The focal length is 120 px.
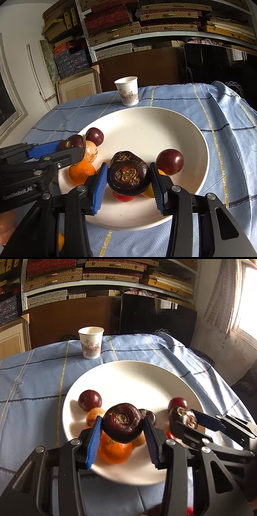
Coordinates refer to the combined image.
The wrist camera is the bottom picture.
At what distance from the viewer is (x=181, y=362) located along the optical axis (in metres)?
0.367

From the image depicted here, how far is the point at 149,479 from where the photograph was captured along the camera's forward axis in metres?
0.117

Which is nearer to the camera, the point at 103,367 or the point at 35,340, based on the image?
the point at 103,367

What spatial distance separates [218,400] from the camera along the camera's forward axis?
281mm

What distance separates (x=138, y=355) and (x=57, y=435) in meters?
0.332

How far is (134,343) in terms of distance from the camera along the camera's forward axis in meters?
0.446

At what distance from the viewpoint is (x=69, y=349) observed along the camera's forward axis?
0.365 m

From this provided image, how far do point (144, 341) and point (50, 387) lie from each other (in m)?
0.389

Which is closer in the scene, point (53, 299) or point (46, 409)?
point (46, 409)

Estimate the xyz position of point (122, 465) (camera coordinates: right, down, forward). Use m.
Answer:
(-0.008, 0.107, 0.144)

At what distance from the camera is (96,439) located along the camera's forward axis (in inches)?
3.55

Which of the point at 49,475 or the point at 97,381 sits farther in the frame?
the point at 97,381

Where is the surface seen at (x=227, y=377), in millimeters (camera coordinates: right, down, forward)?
(1149, -115, 1068)

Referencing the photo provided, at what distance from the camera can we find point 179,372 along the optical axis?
0.348m

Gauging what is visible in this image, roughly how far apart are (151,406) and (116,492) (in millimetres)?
171

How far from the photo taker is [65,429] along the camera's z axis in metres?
0.146

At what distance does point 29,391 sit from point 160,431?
293mm
